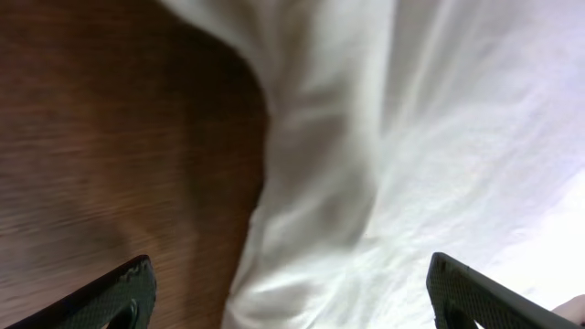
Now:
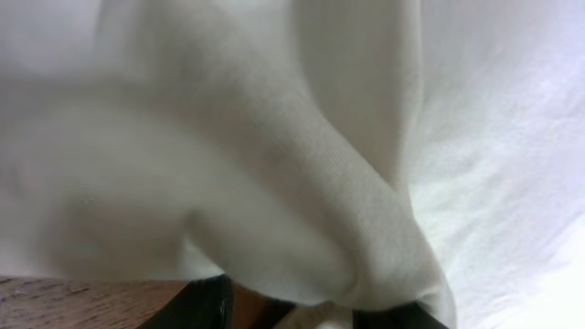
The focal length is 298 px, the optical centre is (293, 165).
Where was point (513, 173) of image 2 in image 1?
[543, 115]
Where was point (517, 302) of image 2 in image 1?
[525, 243]
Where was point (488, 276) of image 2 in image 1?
[509, 211]
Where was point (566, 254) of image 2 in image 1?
[566, 205]
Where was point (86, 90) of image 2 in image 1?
out of view
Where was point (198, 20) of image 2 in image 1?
out of view
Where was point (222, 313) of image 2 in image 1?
on the gripper
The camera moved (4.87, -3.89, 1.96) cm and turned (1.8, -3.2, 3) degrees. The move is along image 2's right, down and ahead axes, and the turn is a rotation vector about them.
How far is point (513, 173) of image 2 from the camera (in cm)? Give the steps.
Same point in image 1: (543, 115)
Lens distortion: small
With the camera's turn undone = (543, 115) rotated by (-1.8, 3.2, -3) degrees = (568, 108)
Parallax in y = 108 - 173 = -65 px
Pixels from centre = 108 - 165 = -57 px
Depth = (focal length · move down - pixels from centre · move ahead) / parallax = (298 · (-3.89) - (-57) · 1.96) / (-65) = (-1159.22 - (-111.72)) / (-65) = -1047.5 / (-65) = 16.1 cm
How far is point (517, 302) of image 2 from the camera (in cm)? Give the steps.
Same point in image 1: (525, 243)
Lens distortion: small
With the camera's turn undone = (525, 243) rotated by (-1.8, 3.2, -3) degrees = (559, 244)
Parallax in y = 244 - 302 = -58 px
Pixels from centre = 244 - 165 = 79 px
Depth = (focal length · move down - pixels from centre · move ahead) / parallax = (298 · (-3.89) - 79 · 1.96) / (-58) = (-1159.22 - 154.84) / (-58) = -1314.06 / (-58) = 22.7 cm
